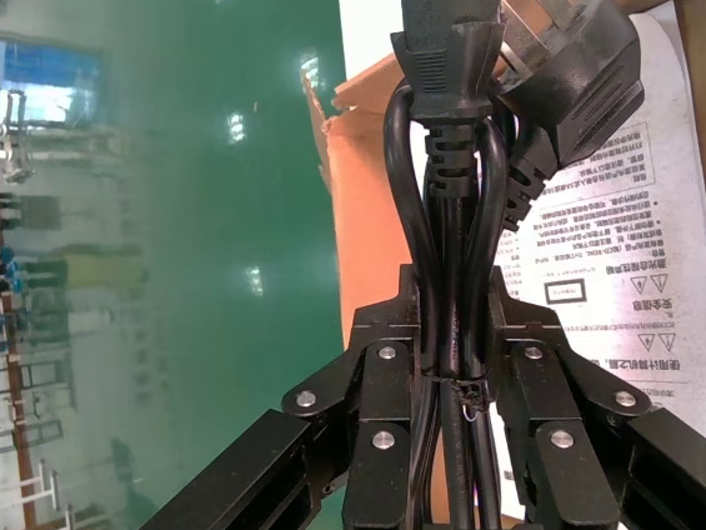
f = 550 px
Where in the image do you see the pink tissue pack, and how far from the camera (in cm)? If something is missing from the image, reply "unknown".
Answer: unknown
Give a pixel on the printed leaflet, and its distance along the optical axis in cm. If something is missing from the image, reply "unknown".
Answer: (642, 278), 19.6 cm
From where the camera stands, is point (585, 220) or point (694, 195) closer?
Answer: point (694, 195)
